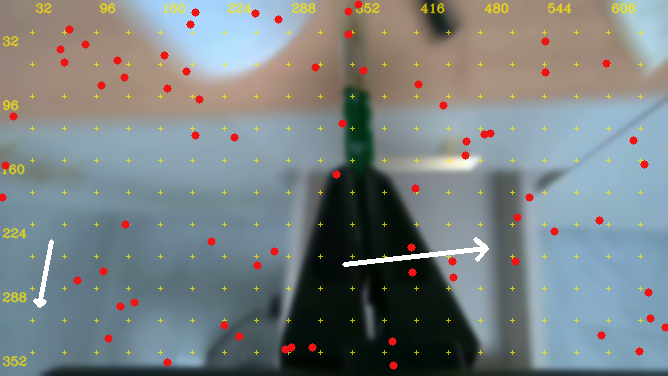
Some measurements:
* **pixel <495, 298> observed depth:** 57.1cm.
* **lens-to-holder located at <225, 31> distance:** 25.4cm.
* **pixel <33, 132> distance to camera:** 39.9cm.
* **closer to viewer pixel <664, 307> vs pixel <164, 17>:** Pixel <164, 17>.
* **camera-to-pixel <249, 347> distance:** 78.2cm.
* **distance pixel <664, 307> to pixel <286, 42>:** 103.6cm.
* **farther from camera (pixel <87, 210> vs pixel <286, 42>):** Pixel <87, 210>.
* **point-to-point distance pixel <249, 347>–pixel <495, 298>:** 54.2cm.
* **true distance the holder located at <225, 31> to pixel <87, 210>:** 99.6cm.
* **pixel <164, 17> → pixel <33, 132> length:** 29.4cm.
